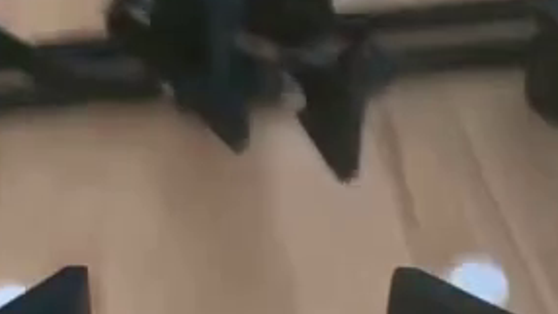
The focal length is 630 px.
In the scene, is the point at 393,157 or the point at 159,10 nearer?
the point at 159,10

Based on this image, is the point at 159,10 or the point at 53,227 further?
the point at 53,227

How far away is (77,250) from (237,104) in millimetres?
247

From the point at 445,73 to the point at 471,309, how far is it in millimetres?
590

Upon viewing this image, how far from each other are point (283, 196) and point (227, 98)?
233mm

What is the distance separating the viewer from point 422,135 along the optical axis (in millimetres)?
605

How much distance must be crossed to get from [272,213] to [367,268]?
0.090 meters

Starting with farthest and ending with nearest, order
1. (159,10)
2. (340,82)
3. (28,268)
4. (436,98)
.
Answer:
(436,98) → (28,268) → (340,82) → (159,10)

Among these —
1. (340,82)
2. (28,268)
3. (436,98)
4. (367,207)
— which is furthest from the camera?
(436,98)

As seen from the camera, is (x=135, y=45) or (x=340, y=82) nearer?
(x=135, y=45)

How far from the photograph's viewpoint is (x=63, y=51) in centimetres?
61.5

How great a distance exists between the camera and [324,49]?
39.0cm

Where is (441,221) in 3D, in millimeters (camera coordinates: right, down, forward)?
(132, 54, 546)

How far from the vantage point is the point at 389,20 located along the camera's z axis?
68.8cm

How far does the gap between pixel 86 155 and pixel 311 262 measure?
226 mm

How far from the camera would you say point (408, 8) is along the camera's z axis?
709mm

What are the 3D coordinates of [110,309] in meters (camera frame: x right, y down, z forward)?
(-0.130, 0.117, 0.469)

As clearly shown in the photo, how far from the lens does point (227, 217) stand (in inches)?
20.99

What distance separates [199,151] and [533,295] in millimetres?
295

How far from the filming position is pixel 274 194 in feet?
1.811

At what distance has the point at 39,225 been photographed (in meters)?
0.513

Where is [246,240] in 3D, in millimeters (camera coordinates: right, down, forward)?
(-28, 69, 520)

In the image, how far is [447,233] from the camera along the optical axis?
53.9cm
